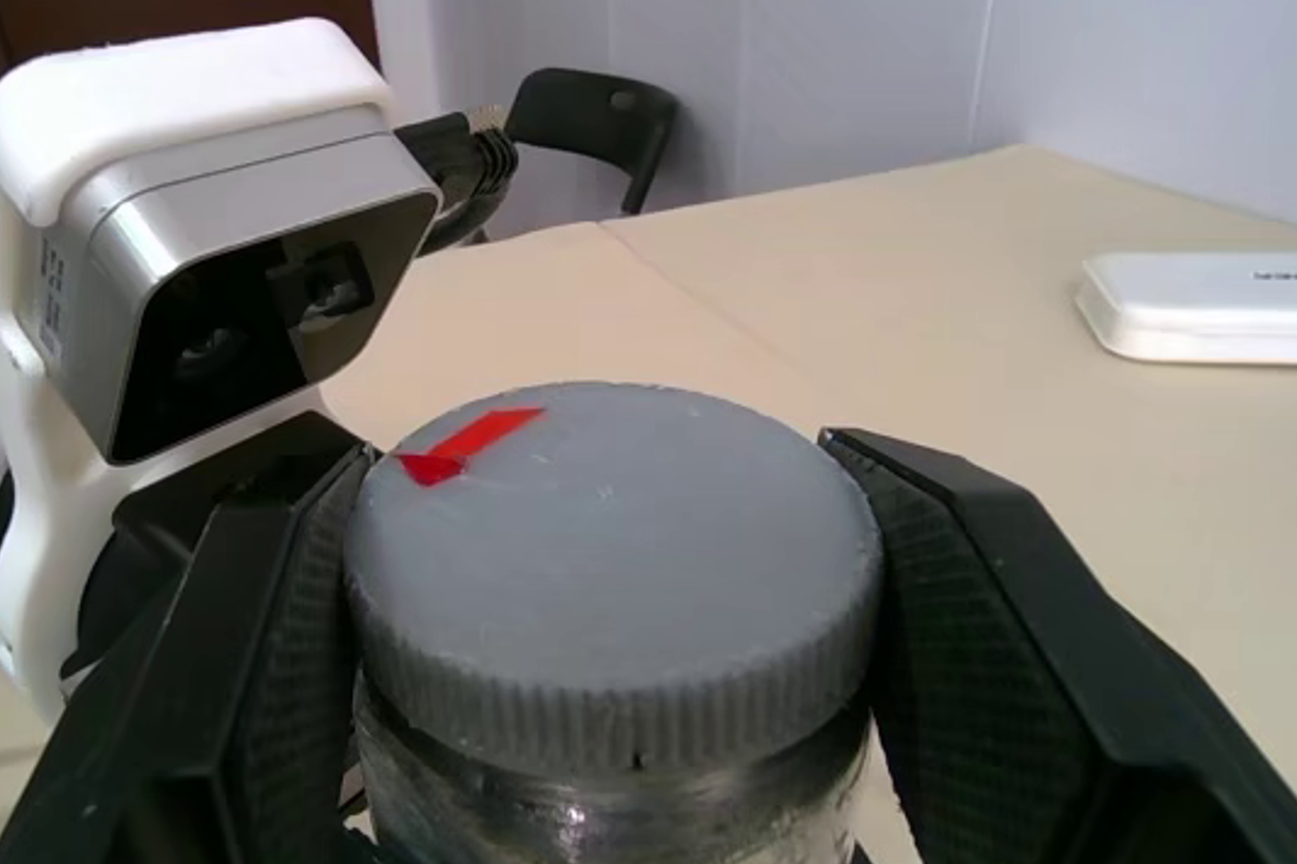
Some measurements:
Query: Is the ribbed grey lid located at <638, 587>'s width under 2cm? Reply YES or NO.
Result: NO
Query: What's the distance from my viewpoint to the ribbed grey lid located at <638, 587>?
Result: Roughly 78mm
